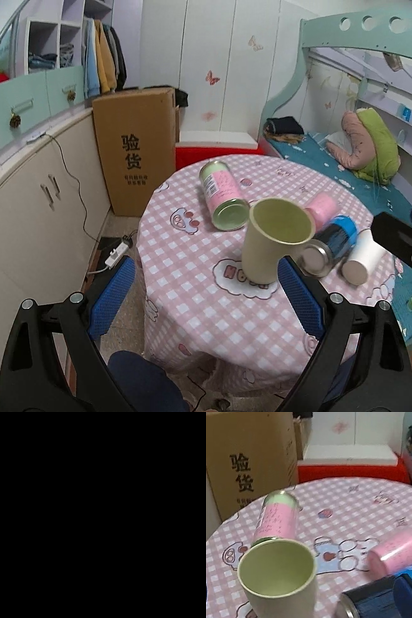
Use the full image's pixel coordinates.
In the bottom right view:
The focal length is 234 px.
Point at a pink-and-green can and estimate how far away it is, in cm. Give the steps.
Position in the image: (276, 519)
Endpoints: (260, 516), (296, 520)
Size in the image = √((296 − 260)² + (520 − 516)²) = 36 px
True size ≈ 5.8 cm
Depth = focal length × true size / size in the image = 234 × 5.8 / 36 = 37.7 cm
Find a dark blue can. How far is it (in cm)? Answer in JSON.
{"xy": [377, 611], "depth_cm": 21.3}
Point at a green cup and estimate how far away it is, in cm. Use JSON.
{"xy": [277, 586], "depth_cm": 27.4}
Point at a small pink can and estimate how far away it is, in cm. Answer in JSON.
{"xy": [396, 549], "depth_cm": 28.9}
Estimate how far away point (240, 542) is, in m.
0.42
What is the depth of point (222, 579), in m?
0.34
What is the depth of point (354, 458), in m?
1.47
